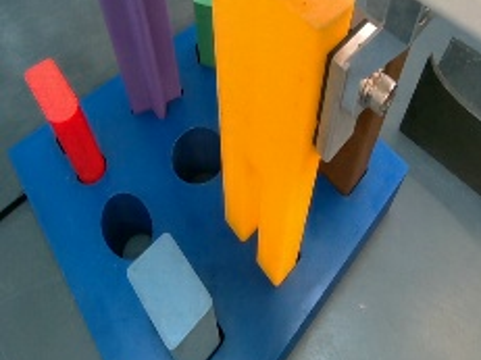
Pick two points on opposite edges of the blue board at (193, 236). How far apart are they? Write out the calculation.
Actual span ≈ 24.1 cm
Opposite edges: (38, 130), (311, 316)
Span in the image = √((311 - 38)² + (316 - 130)²) = 330 px
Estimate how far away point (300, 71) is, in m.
0.112
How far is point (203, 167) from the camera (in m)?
0.305
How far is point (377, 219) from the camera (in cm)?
26.2
